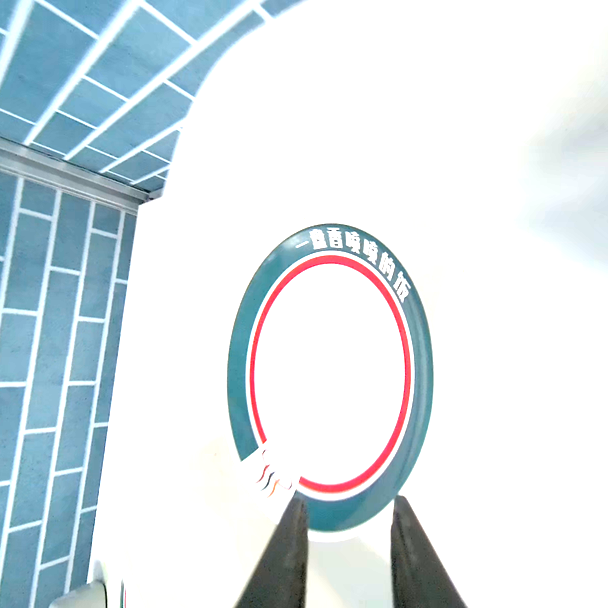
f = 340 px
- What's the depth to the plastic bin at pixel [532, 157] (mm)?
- The camera is 172 mm from the plastic bin at pixel [532, 157].
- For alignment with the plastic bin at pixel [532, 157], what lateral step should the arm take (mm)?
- Roughly 98 mm to the right for the plastic bin at pixel [532, 157].
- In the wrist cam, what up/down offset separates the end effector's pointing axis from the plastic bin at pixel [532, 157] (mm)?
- A correction of 77 mm up.
